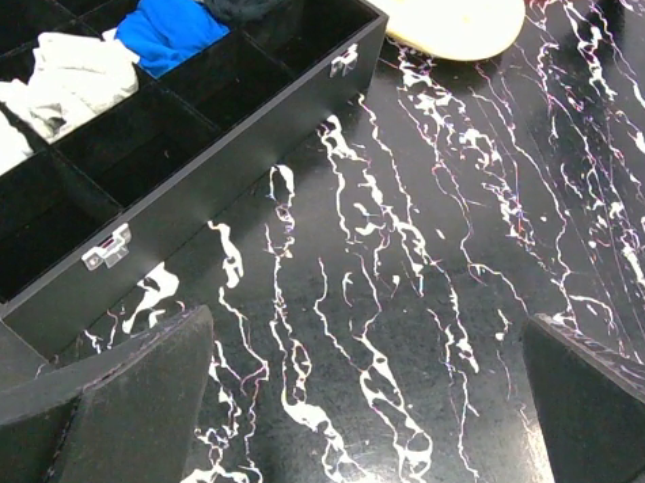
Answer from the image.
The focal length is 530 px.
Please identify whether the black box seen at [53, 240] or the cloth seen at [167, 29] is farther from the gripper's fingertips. The cloth
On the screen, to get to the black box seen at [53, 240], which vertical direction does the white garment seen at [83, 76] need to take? Down
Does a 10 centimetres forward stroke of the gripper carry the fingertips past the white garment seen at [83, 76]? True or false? False
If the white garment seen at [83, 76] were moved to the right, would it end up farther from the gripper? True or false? False
